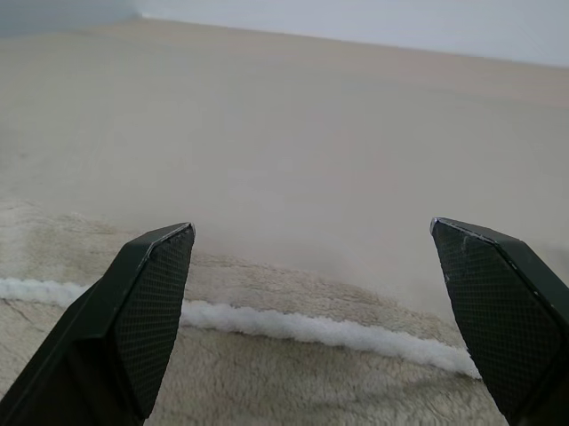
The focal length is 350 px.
Between the spot at (57, 268) and the spot at (133, 342), which is further from where the shot was taken?
(A) the spot at (133, 342)
(B) the spot at (57, 268)

(B) the spot at (57, 268)

The spot at (162, 313) vs the spot at (51, 161): is the first one nearer the camera?
(A) Yes
(B) No

(A) Yes

Give me the direct distance from the spot at (162, 313) to the spot at (166, 354).

1.0 centimetres.

Does the spot at (385, 279) or the spot at (166, 354) sit farther from the camera?
(A) the spot at (385, 279)
(B) the spot at (166, 354)

(A) the spot at (385, 279)

At what distance from the camera does the spot at (77, 265) appear?
(A) 16.1 centimetres
(B) 23.1 centimetres

(A) 16.1 centimetres

Determine the distance from the spot at (77, 265) to the spot at (385, 279).
(A) 53.5 centimetres
(B) 27.3 centimetres
(C) 13.9 centimetres
(D) 104.7 centimetres

(C) 13.9 centimetres

How far do you reckon the spot at (133, 342) is from the spot at (51, 161)?
(A) 25.5 centimetres
(B) 43.7 centimetres

(A) 25.5 centimetres

